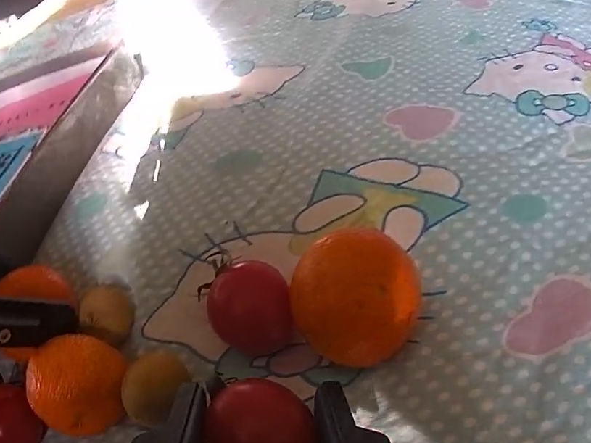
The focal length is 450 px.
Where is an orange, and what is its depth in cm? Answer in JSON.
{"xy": [354, 288], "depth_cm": 12.6}
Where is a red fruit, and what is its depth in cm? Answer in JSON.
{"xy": [7, 423], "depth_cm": 14.2}
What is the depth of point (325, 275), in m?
0.131
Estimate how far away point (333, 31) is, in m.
0.277
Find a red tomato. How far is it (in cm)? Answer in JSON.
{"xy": [257, 429], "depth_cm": 10.4}
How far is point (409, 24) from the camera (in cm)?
26.0
